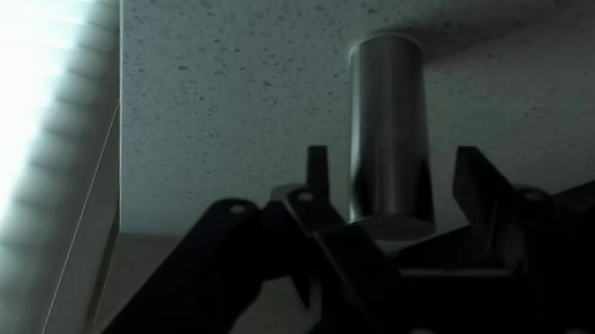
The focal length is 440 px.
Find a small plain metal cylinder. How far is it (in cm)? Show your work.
Location: (390, 120)
Edge pixels: (391, 34), (391, 240)
Apparent span = 240 - 34 = 206 px
Actual span ≈ 8.4 cm
Depth = focal length × actual span / apparent span = 440 × 8.4 / 206 = 17.9 cm
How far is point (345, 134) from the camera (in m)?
0.27
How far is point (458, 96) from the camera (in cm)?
22.4
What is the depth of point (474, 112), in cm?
23.5
